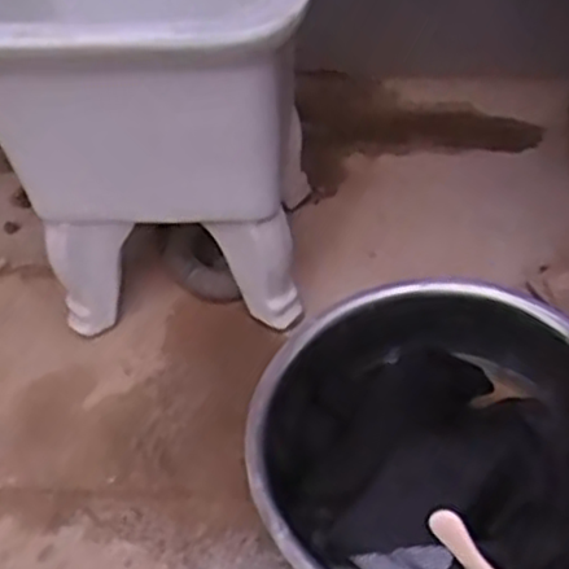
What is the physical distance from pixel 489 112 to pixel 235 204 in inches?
19.09

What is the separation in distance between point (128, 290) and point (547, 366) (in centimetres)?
48.9

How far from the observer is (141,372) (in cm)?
94.6

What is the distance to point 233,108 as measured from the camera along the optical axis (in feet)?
2.378

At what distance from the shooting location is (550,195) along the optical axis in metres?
1.021

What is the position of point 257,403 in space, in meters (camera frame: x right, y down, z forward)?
(-0.024, 0.108, 0.795)

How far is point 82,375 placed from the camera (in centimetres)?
95.6

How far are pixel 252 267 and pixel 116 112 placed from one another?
23.9 centimetres

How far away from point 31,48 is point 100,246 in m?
0.259

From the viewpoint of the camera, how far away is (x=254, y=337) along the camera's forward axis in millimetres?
962

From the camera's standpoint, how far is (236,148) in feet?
2.500

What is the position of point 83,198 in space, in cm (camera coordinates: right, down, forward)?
(-18.5, -7.9, 83.1)

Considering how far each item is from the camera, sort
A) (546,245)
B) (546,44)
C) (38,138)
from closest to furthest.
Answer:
(38,138) → (546,245) → (546,44)

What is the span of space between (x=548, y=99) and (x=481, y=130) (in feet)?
0.336

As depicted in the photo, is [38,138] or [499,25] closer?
[38,138]

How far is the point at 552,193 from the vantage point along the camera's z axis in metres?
1.025

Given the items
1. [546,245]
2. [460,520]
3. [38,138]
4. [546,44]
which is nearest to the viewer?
[460,520]

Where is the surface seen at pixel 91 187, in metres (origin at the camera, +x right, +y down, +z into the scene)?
(-0.174, -0.088, 0.813)

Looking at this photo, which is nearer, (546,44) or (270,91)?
(270,91)

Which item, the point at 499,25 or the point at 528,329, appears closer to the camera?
the point at 528,329

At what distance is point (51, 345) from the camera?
98.7 centimetres

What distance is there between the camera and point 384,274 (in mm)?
992
